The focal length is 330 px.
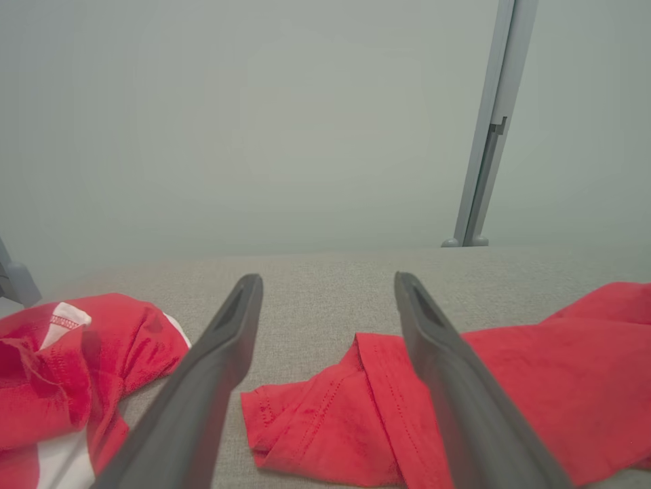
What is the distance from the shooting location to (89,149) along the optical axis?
0.615 metres

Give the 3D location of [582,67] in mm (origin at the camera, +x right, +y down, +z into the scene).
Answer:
(492, -339, 616)

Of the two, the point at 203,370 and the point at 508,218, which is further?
the point at 508,218

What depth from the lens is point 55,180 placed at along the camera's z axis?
63.5 centimetres

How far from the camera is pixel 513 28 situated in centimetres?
58.7

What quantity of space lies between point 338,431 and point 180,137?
59.0 cm

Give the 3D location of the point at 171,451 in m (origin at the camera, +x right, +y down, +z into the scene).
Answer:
(-0.026, 0.035, 0.055)

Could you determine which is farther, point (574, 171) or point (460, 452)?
point (574, 171)

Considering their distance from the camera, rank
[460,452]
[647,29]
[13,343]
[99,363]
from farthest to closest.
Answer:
[647,29] → [99,363] → [13,343] → [460,452]

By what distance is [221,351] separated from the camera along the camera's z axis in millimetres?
76

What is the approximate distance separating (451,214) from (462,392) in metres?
0.728

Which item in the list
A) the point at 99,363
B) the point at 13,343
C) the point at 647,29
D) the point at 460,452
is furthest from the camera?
the point at 647,29

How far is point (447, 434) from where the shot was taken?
0.067 metres

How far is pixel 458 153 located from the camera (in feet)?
2.219

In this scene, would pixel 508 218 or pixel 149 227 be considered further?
pixel 508 218

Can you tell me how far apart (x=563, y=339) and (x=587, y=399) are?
0.038 meters

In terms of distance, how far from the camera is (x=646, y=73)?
622 millimetres

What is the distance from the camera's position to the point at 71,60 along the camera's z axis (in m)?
0.550

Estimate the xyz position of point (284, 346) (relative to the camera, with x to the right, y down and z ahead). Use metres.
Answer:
(-0.035, 0.087, 0.283)

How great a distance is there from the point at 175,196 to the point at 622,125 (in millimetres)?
933

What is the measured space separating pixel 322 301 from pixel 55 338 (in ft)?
0.714

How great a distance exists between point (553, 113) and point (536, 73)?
3.50 inches

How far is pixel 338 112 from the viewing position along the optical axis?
0.624 metres
